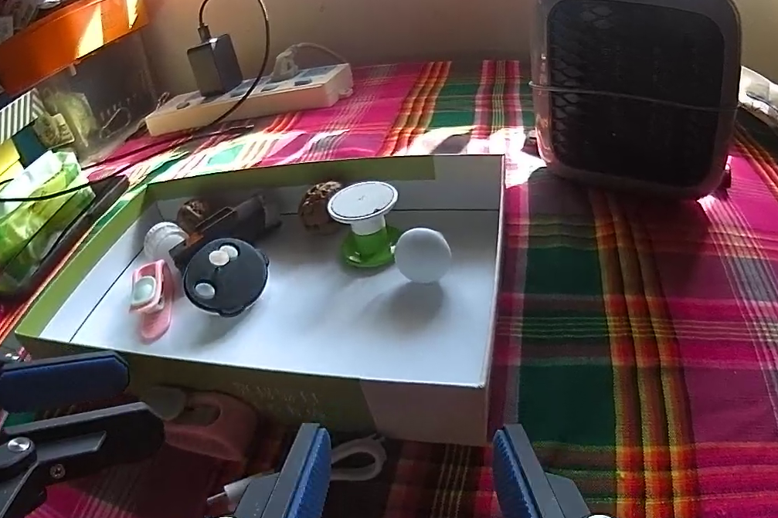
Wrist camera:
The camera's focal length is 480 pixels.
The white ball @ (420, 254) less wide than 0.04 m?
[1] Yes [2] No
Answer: 1
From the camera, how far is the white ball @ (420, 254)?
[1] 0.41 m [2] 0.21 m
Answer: 2
